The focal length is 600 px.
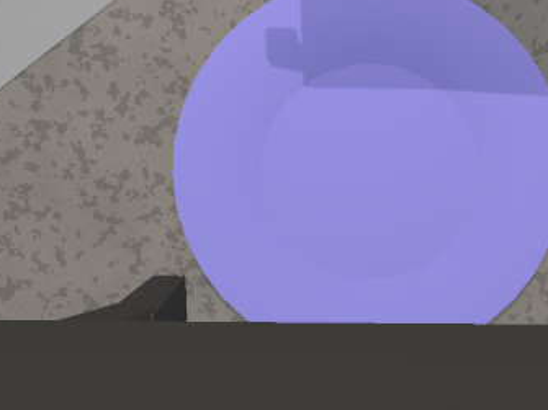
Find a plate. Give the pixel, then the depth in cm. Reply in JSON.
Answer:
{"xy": [368, 159], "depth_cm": 36.3}

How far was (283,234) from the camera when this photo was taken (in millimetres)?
381

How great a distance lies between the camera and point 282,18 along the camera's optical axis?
343 millimetres

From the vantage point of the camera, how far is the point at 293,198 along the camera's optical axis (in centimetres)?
37.5

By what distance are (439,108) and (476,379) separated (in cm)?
31.1

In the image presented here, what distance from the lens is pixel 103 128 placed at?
38.6cm

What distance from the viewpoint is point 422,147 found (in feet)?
1.170

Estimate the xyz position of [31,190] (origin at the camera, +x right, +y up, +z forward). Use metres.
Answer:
(-0.147, 0.010, 0.401)

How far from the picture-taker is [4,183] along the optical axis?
0.403 m

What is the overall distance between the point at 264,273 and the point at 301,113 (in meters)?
0.102

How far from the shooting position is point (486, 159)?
0.351m

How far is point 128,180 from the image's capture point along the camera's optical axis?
39.1 centimetres

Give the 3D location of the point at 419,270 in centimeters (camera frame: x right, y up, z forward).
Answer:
(9.2, -4.2, 37.3)
